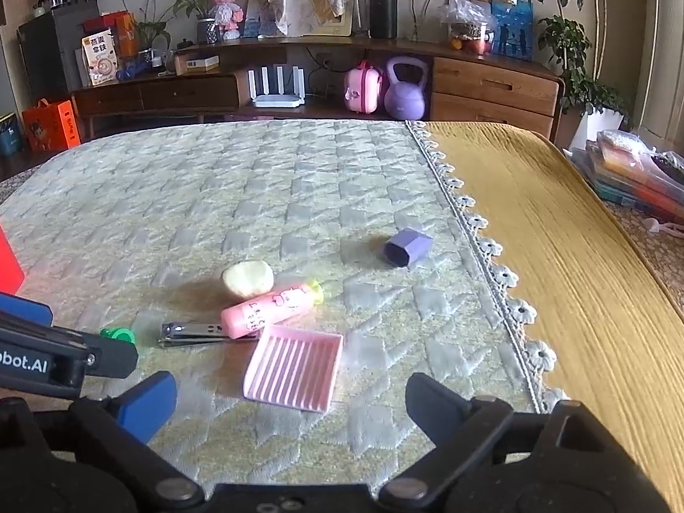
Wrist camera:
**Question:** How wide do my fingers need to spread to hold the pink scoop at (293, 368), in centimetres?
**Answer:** Approx. 4.4 centimetres

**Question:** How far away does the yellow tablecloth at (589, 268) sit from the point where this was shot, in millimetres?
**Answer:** Approx. 247 millimetres

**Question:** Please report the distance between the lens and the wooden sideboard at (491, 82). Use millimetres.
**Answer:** Approx. 1191 millimetres

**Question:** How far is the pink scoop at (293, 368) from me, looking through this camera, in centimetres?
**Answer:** Approx. 19.7 centimetres

